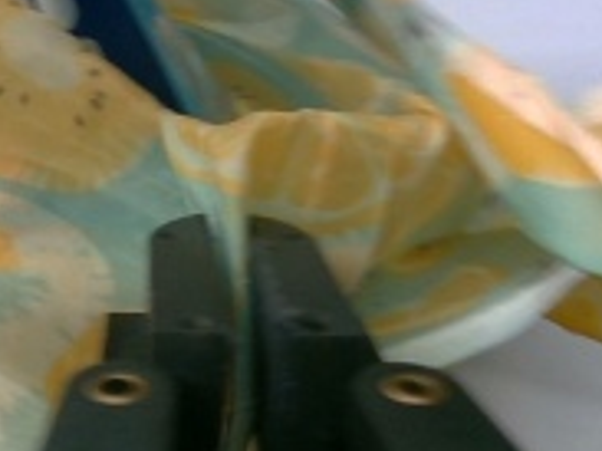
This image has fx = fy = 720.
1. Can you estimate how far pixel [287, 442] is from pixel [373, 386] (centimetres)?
1.2 cm
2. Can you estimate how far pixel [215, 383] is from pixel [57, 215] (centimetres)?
5.0 cm
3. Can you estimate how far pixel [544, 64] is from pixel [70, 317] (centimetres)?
25.1 cm
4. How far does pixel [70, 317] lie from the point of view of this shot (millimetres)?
102 mm
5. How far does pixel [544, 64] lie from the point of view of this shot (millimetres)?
304 mm
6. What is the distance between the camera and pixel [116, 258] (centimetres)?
11.0 cm
